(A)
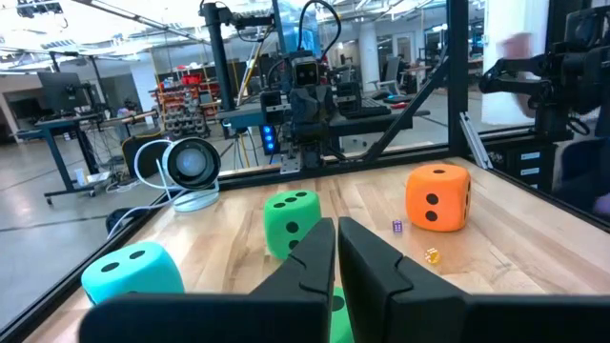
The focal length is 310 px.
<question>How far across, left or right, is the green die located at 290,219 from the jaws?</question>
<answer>Left: 1.4 inches.</answer>
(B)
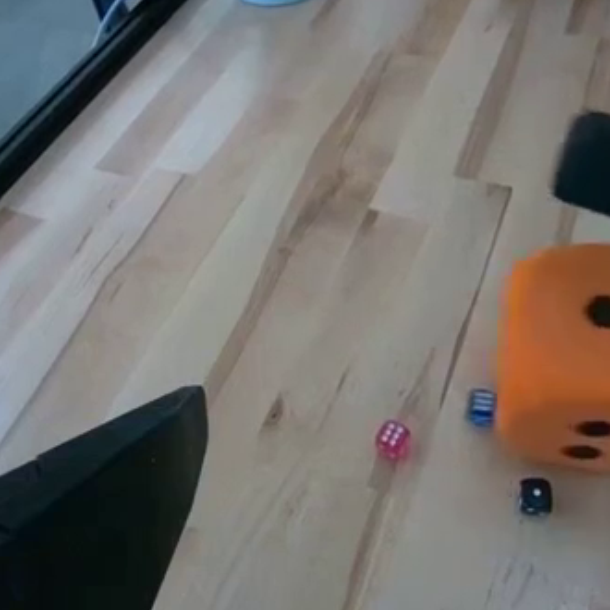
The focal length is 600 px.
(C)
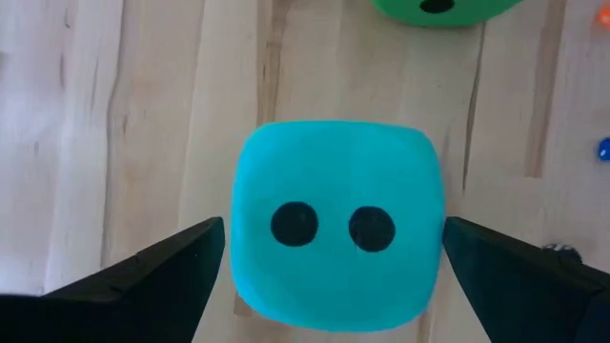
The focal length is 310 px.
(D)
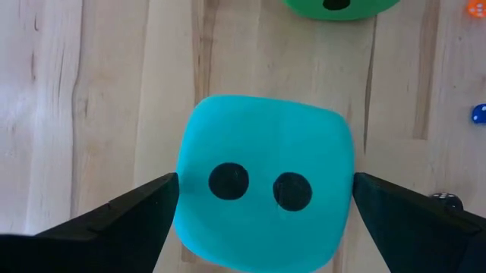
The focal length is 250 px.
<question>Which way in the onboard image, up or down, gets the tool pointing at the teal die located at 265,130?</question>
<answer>Up.</answer>
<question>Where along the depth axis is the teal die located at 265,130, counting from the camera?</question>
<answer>4.3 inches.</answer>
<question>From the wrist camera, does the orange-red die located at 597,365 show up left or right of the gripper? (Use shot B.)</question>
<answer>Right.</answer>
